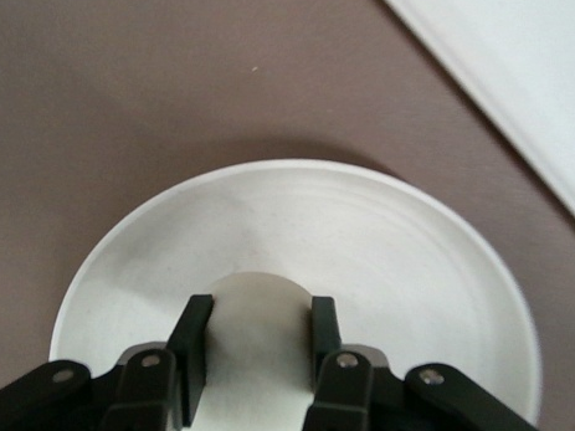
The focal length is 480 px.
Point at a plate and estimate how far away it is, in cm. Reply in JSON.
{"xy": [424, 292], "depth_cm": 20.4}
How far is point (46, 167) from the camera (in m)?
0.201
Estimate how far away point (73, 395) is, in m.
0.105
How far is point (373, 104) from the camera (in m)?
0.194
